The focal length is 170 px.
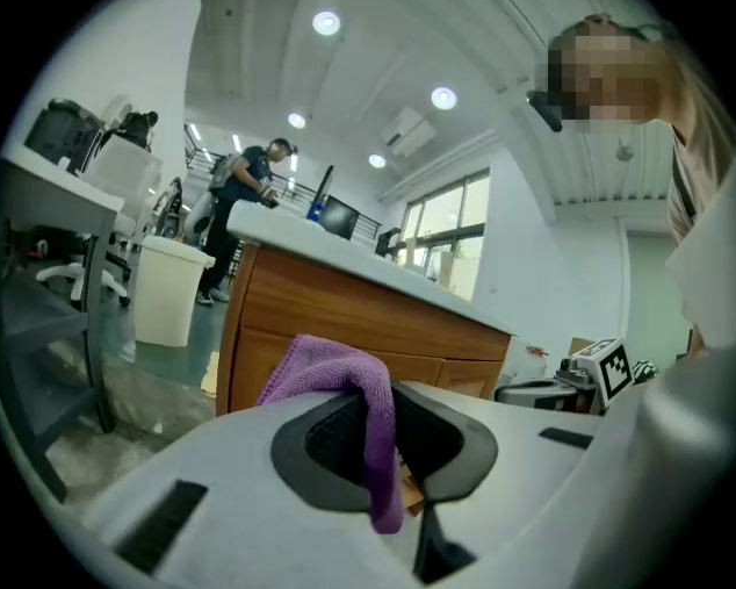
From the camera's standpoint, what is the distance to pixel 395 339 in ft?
0.684

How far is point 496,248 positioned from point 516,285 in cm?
81.8

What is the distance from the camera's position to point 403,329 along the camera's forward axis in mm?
212

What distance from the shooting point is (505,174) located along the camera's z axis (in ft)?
8.774

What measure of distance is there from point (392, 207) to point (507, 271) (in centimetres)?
558.8

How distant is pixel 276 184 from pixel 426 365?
296.77 inches

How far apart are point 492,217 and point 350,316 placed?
3930 mm

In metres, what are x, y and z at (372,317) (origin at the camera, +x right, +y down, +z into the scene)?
(0.004, 0.025, 0.190)

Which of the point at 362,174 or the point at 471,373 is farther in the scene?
the point at 362,174

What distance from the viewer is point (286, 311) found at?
0.151 meters

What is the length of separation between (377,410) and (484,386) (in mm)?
431

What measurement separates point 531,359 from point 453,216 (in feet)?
13.151

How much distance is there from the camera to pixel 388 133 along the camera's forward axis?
4.044m

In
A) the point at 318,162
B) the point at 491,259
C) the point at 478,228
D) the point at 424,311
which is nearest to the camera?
the point at 424,311

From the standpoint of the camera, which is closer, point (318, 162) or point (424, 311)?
point (424, 311)

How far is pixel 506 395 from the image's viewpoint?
16.8 cm

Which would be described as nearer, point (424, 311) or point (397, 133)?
point (424, 311)

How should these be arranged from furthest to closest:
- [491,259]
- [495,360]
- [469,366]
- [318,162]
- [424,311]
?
1. [318,162]
2. [491,259]
3. [495,360]
4. [469,366]
5. [424,311]

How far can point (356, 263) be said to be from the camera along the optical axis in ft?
0.526

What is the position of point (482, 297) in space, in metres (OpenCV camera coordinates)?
(1.988, 0.058, 2.723)

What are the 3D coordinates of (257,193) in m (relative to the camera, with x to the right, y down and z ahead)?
(-0.949, -0.860, 1.247)

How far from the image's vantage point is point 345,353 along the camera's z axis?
0.359 feet

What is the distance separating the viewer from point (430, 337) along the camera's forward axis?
236 millimetres
